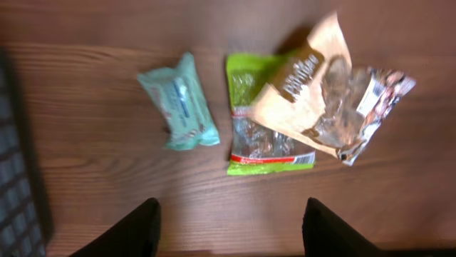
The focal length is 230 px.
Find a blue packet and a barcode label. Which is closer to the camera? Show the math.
Blue packet: at (172, 85), depth ≈ 29.0 cm
Barcode label: at (375, 88), depth ≈ 32.6 cm
Compare the depths: 29.0 < 32.6
Closer: blue packet
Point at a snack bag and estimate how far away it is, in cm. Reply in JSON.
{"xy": [325, 102], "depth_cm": 31.9}
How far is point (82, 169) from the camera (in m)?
0.352
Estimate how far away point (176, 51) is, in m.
0.313
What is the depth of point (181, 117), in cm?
30.2
